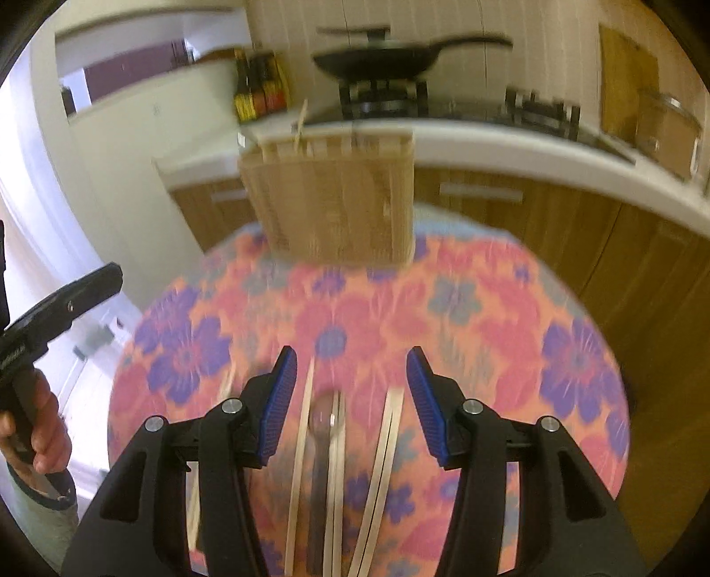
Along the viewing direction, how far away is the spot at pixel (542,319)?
23.7cm or so.

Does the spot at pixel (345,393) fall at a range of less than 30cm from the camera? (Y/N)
Y

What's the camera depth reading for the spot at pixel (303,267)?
Maybe 33.6cm.

